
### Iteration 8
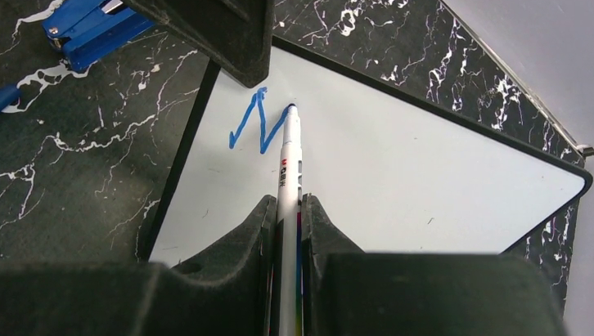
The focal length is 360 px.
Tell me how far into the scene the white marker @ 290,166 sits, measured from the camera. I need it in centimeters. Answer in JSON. {"estimate_cm": 15.3}

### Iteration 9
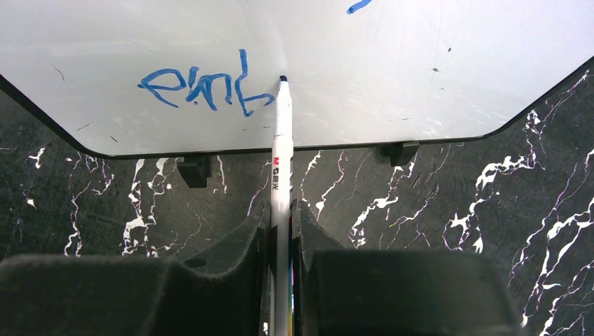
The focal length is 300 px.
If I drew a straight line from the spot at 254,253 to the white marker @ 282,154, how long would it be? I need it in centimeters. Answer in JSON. {"estimate_cm": 6.3}
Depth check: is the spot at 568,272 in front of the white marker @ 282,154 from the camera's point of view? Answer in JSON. {"estimate": false}
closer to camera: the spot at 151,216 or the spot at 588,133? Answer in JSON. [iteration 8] {"estimate": "spot at 151,216"}
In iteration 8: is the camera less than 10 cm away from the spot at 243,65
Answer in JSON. {"estimate": false}

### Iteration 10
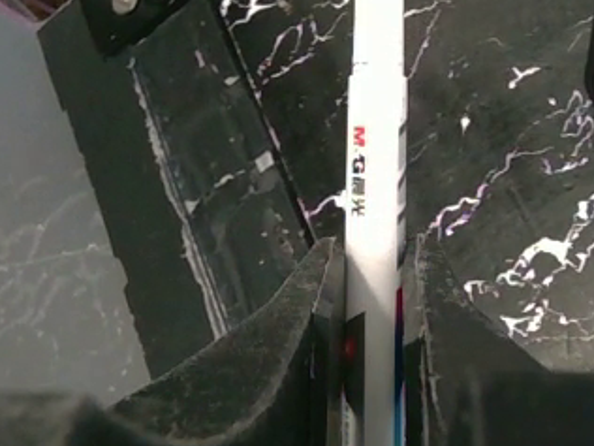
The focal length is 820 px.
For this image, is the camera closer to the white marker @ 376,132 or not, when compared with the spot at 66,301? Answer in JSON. {"estimate": true}
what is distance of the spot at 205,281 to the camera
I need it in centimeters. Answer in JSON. {"estimate_cm": 45.3}
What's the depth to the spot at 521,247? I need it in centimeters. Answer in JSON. {"estimate_cm": 35.6}
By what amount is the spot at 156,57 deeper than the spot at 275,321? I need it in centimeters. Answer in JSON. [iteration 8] {"estimate_cm": 22.2}
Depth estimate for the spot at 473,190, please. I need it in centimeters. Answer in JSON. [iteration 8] {"estimate_cm": 25.0}
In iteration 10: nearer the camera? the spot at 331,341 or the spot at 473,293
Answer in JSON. {"estimate": "spot at 331,341"}
